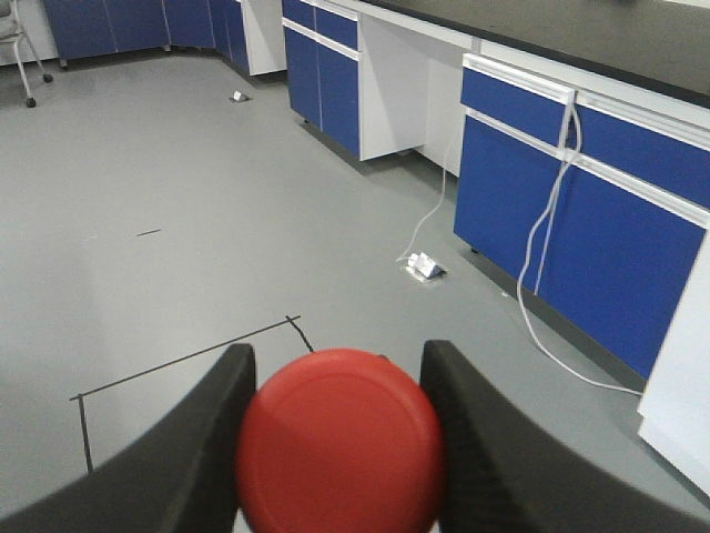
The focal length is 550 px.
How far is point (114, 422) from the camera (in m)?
1.339
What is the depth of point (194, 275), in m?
1.827
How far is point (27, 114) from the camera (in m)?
3.165
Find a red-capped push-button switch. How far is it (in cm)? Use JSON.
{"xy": [341, 441], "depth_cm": 9.7}
